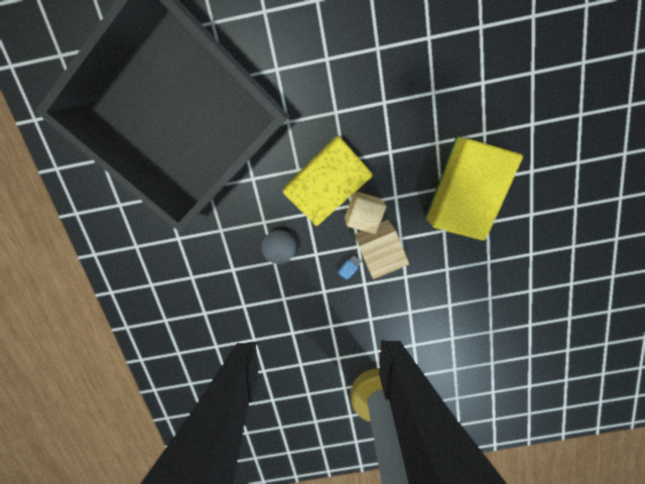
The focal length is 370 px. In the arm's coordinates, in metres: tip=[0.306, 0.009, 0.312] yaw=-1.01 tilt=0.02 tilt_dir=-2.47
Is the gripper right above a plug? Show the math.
Plug: at (350, 267)
Where the gripper would land: (314, 189)
Offset right in the picture ≈ 0.046 m
Offset up in the picture ≈ -0.113 m
Picture right, in the arm's axes = (cos(yaw), sin(yaw)) = (cos(-1.01), sin(-1.01)) = (0.532, -0.847)
Picture up, in the arm's axes = (-sin(yaw), cos(yaw)) = (0.847, 0.532)
Move = offset right * picture right + offset up * picture up = 0.046 * (0.532, -0.847) + (-0.113) * (0.847, 0.532) = (-0.071, -0.099) m
New position = tip + move = (0.306, 0.009) + (-0.071, -0.099) = (0.235, -0.090) m
Distance to move = sqrt((-0.071)^2 + (-0.099)^2) = 0.122 m
Lined up (within 0.02 m)? 0.122 >= 0.02, so no
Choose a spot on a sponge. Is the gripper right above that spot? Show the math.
Sponge: at (327, 180)
Where the gripper would land: (314, 189)
Offset right in the picture ≈ 0.014 m
Offset up in the picture ≈ 0.009 m
Picture right, in the arm's axes = (cos(yaw), sin(yaw)) = (cos(-1.01), sin(-1.01)) = (0.532, -0.847)
Picture up, in the arm's axes = (-sin(yaw), cos(yaw)) = (0.847, 0.532)
Move = offset right * picture right + offset up * picture up = 0.014 * (0.532, -0.847) + 0.009 * (0.847, 0.532) = (0.015, -0.007) m
New position = tip + move = (0.306, 0.009) + (0.015, -0.007) = (0.321, 0.002) m
Distance to move = sqrt(0.015^2 + (-0.007)^2) = 0.017 m
Lined up (within 0.02 m)? 0.017 < 0.02, so yes
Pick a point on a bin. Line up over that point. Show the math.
Bin: at (161, 107)
Where the gripper would land: (314, 189)
Offset right in the picture ≈ -0.173 m
Offset up in the picture ≈ 0.087 m
Picture right, in the arm's axes = (cos(yaw), sin(yaw)) = (cos(-1.01), sin(-1.01)) = (0.532, -0.847)
Picture up, in the arm's axes = (-sin(yaw), cos(yaw)) = (0.847, 0.532)
Move = offset right * picture right + offset up * picture up = -0.173 * (0.532, -0.847) + 0.087 * (0.847, 0.532) = (-0.018, 0.193) m
New position = tip + move = (0.306, 0.009) + (-0.018, 0.193) = (0.288, 0.202) m
Distance to move = sqrt((-0.018)^2 + 0.193^2) = 0.194 m
Already lined up (within 0.02 m)? 0.194 >= 0.02, so no
